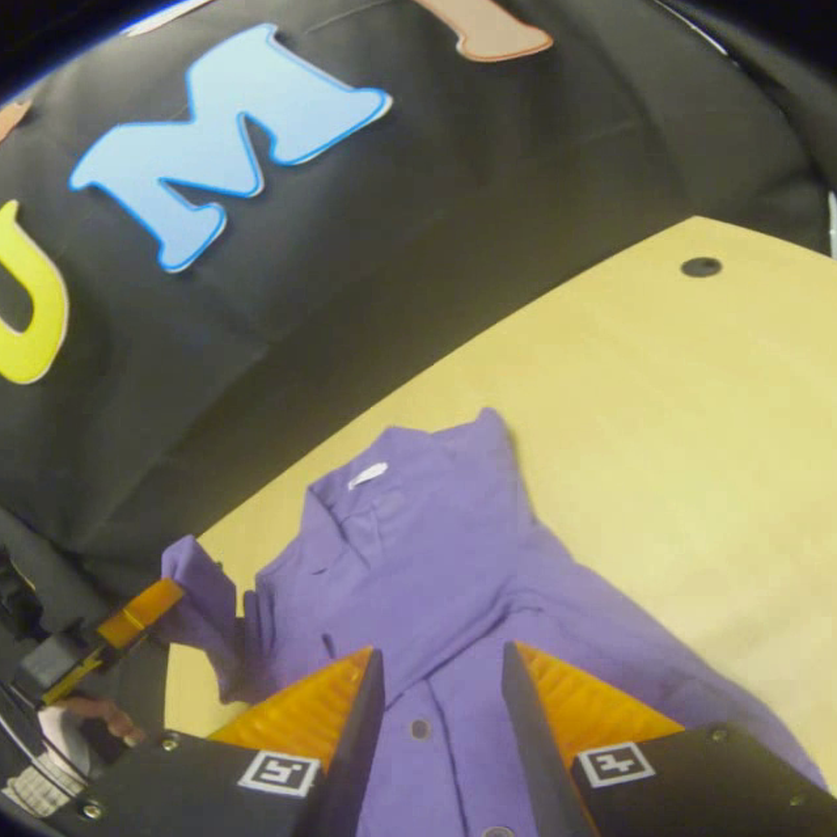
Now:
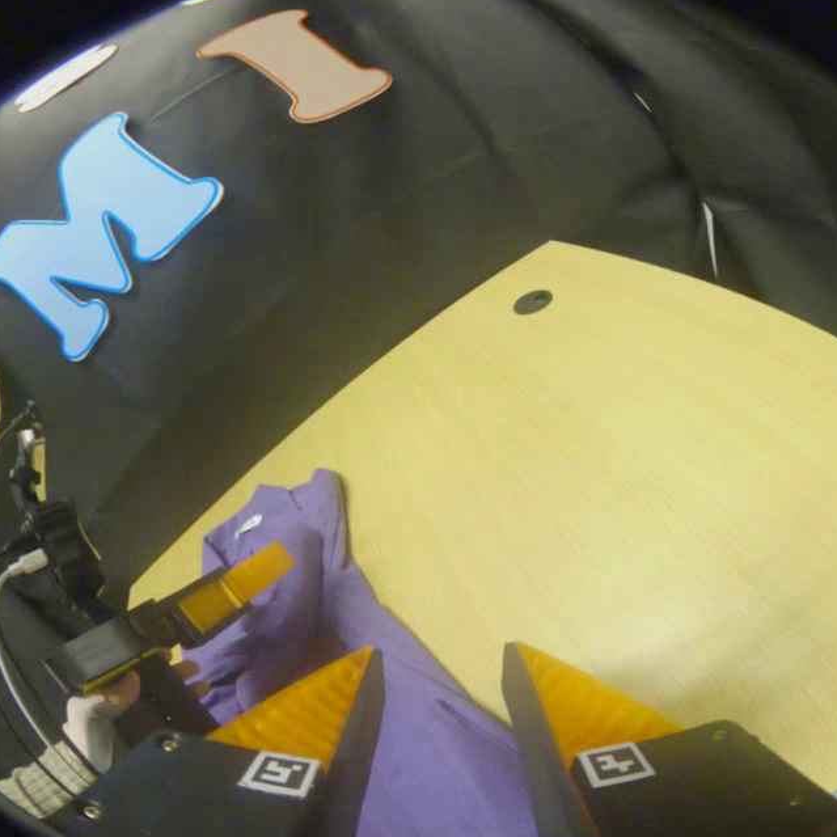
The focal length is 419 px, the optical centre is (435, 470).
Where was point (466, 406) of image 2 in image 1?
[656, 355]
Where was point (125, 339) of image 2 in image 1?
[241, 250]
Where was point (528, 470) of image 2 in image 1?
[748, 421]
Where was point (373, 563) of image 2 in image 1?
[569, 515]
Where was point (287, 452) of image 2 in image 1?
[412, 396]
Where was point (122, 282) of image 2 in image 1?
[251, 185]
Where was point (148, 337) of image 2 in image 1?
[271, 248]
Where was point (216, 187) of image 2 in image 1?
[383, 98]
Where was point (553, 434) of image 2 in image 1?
[764, 388]
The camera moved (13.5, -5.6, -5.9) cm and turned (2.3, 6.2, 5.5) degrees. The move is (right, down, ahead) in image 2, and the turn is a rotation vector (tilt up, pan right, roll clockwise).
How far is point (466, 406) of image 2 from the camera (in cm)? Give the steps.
In image 1: (656, 355)
Lens distortion: too large to triangulate
Depth by eye ≈ 45.6 cm
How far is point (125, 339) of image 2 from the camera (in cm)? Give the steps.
In image 1: (241, 250)
Lens distortion: too large to triangulate
Depth by eye ≈ 46.4 cm
